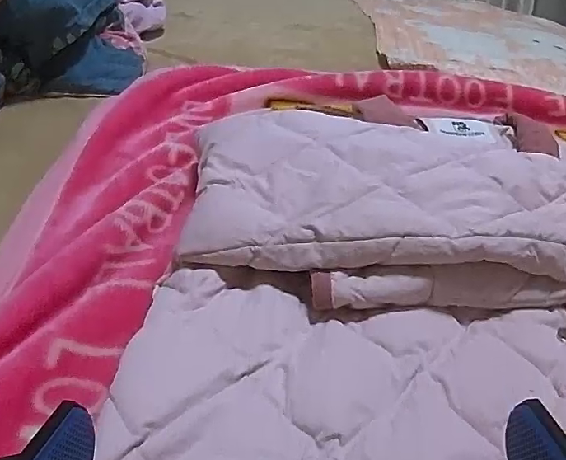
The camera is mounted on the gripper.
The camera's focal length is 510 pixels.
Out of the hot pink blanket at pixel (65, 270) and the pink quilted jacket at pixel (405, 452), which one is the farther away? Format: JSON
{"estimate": "hot pink blanket"}

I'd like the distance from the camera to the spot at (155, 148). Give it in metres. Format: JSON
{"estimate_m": 0.512}

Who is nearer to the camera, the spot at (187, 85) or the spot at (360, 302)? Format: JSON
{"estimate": "spot at (360, 302)"}

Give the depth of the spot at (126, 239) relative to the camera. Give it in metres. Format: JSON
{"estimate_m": 0.399}

